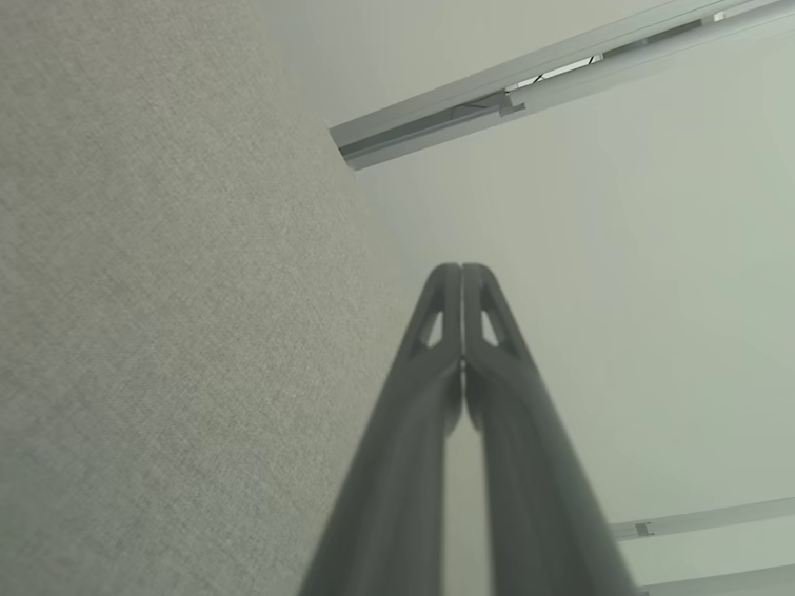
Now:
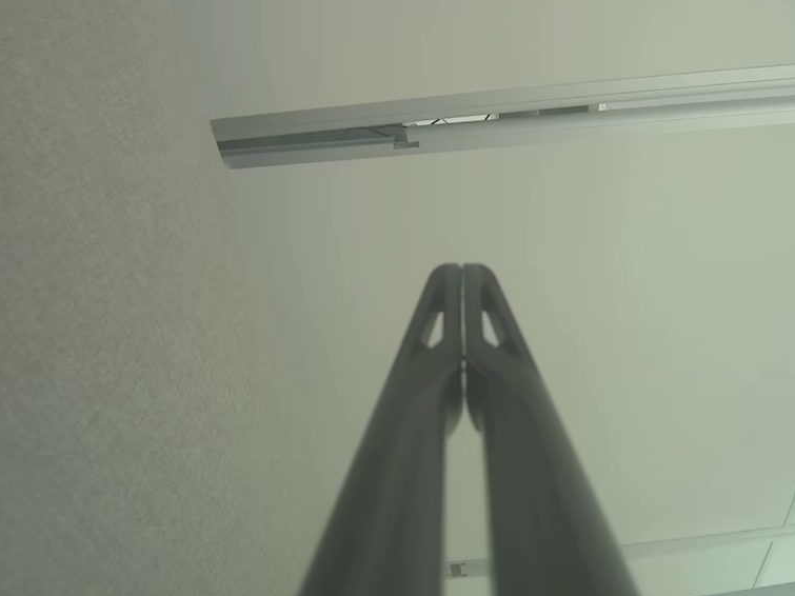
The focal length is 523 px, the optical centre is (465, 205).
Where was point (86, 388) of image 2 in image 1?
[255, 374]
